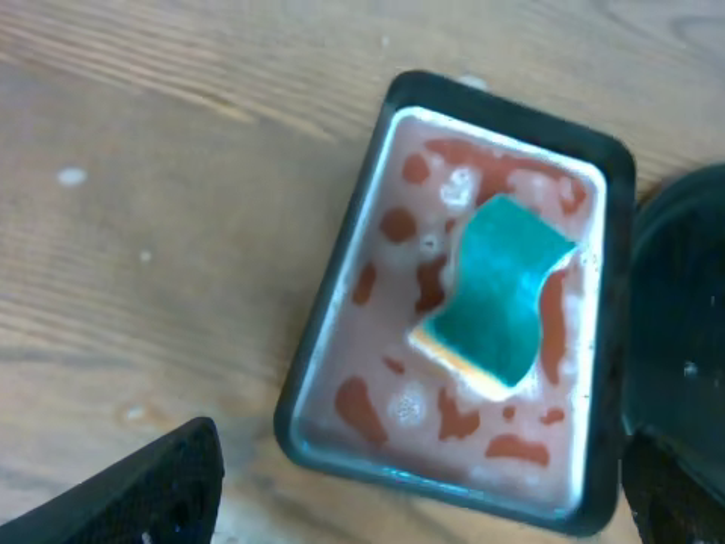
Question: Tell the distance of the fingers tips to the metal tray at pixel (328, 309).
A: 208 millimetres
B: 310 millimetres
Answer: A

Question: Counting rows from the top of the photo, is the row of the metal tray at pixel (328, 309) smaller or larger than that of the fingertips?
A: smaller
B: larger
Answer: A

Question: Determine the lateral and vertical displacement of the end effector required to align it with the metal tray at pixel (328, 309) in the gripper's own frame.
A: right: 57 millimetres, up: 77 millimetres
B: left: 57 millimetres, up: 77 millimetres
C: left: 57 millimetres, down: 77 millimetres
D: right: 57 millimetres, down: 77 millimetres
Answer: C

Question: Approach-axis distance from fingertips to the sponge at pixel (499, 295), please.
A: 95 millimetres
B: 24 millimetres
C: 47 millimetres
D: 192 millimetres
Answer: D

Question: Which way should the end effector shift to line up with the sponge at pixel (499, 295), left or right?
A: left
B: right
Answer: B

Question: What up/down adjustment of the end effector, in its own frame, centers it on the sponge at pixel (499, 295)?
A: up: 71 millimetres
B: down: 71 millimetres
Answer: B

